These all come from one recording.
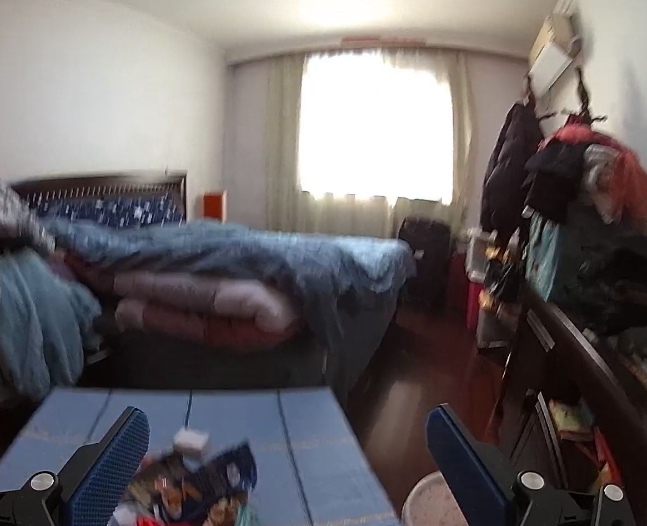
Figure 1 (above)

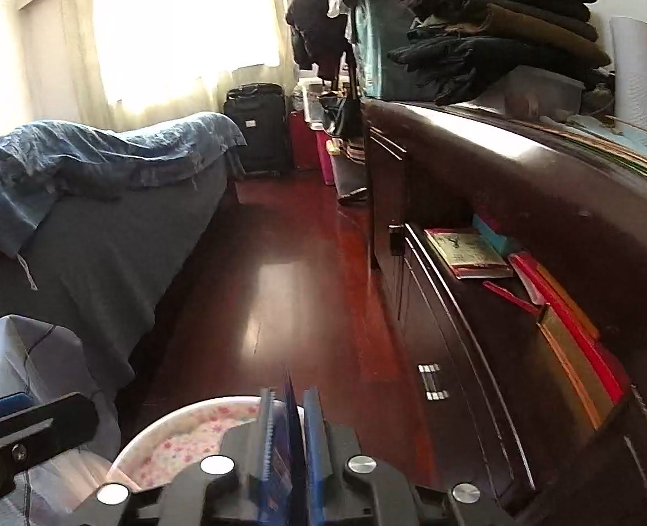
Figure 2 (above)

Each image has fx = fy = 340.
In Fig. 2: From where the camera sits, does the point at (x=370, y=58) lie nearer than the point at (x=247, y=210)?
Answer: yes
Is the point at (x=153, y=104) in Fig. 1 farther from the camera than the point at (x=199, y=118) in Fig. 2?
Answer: yes
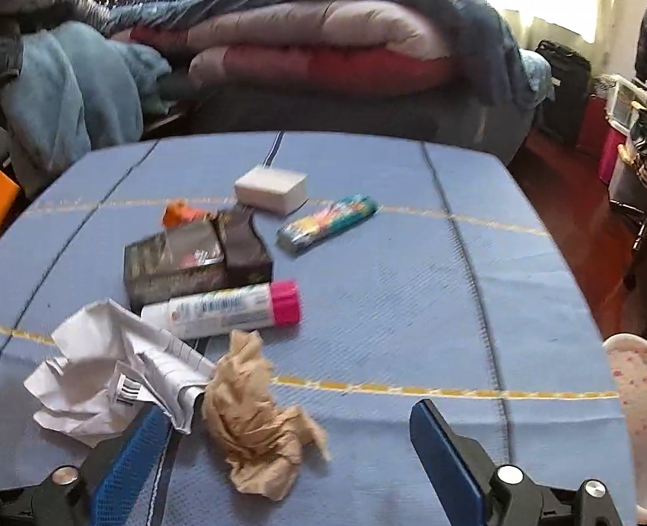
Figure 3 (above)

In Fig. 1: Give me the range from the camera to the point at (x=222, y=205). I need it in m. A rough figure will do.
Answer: 3.2 m
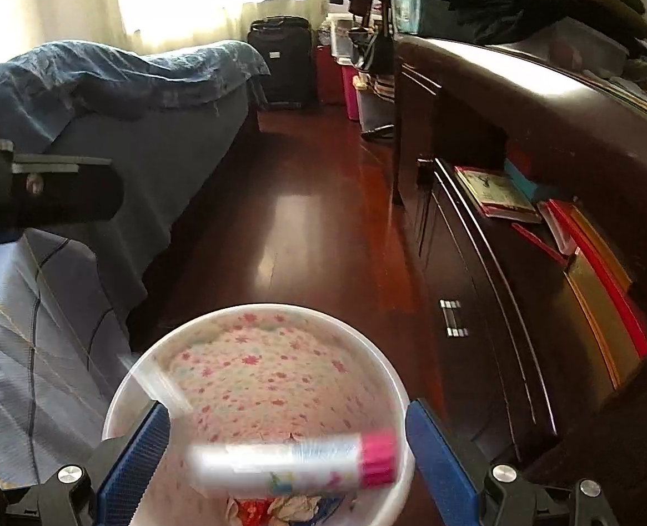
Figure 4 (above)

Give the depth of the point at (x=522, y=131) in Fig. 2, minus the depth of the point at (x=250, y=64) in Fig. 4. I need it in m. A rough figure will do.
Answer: -1.2 m
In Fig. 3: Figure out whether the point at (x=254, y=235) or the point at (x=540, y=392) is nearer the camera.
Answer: the point at (x=540, y=392)
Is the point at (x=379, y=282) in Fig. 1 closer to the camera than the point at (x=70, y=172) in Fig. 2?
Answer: no
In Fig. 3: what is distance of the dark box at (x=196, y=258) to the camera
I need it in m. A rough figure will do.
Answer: 0.2 m
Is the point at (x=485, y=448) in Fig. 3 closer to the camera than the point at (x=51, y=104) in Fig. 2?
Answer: yes
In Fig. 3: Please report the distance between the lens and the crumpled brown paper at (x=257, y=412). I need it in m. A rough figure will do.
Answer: 0.1 m
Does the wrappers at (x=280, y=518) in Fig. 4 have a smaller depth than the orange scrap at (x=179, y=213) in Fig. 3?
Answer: no
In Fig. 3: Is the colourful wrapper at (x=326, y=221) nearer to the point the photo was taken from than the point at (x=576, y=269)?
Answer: yes
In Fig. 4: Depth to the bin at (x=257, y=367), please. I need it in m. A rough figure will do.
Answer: 0.3 m
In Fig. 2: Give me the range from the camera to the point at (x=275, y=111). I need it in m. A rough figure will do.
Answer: 2.3 m
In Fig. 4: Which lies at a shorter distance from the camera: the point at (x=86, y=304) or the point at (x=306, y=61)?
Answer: the point at (x=86, y=304)
